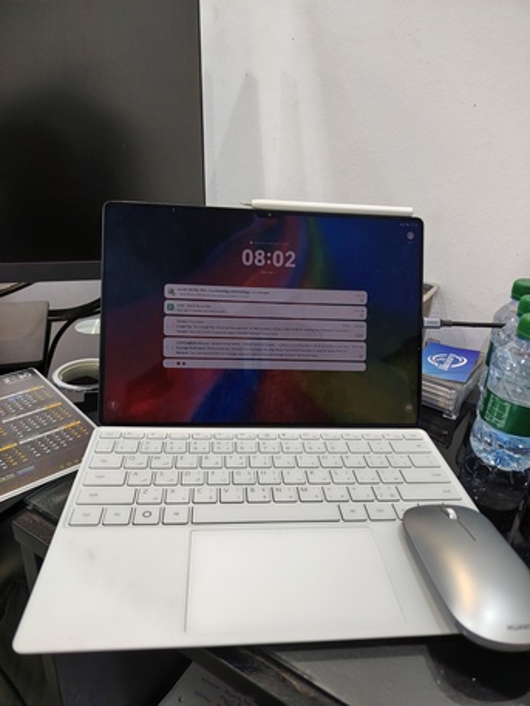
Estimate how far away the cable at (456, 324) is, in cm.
46.0
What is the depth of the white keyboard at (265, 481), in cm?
37.8
